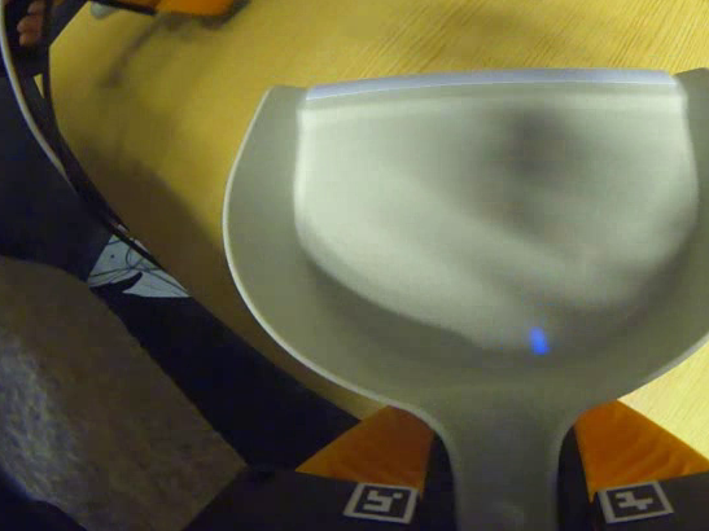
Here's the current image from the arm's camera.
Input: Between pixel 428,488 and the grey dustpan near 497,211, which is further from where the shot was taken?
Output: That's the grey dustpan near 497,211.
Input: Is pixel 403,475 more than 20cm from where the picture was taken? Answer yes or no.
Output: No
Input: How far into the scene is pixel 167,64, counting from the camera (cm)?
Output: 32.1cm, roughly.
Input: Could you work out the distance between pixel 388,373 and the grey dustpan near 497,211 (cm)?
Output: The distance is about 8.8cm.
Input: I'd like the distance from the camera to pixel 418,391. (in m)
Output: Maybe 0.136m.
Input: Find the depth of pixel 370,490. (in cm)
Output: The depth is 8.5cm.
